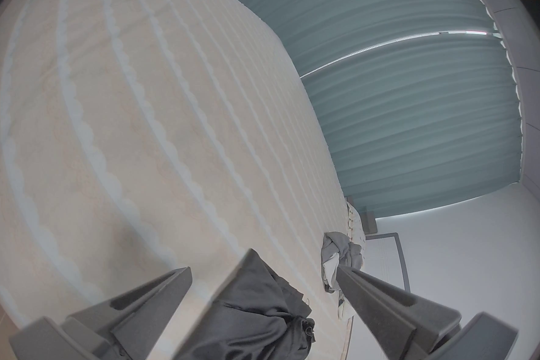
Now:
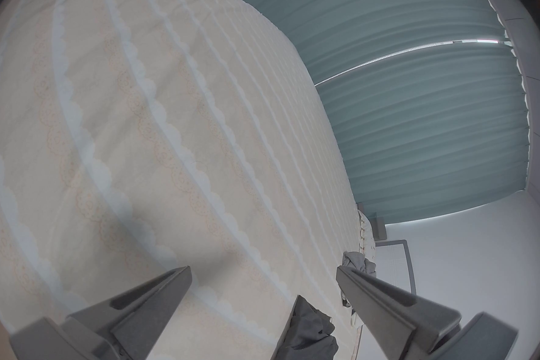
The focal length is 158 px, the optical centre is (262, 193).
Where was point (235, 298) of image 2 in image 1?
[146, 204]
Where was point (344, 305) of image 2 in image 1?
[327, 290]
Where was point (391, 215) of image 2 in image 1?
[381, 209]
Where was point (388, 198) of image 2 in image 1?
[378, 191]
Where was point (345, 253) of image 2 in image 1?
[326, 234]
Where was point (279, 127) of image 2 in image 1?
[240, 82]
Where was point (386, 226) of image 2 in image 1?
[377, 220]
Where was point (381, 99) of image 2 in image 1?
[369, 90]
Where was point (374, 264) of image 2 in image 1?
[359, 247]
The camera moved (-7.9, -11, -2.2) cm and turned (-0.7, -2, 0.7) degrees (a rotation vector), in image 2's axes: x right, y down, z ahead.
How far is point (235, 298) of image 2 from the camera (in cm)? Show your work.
Same point in image 1: (146, 204)
Lens distortion: too large to triangulate
Estimated depth ≈ 16.0 cm
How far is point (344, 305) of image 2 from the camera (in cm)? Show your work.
Same point in image 1: (327, 290)
Lens distortion: too large to triangulate
Estimated depth ≈ 52.1 cm
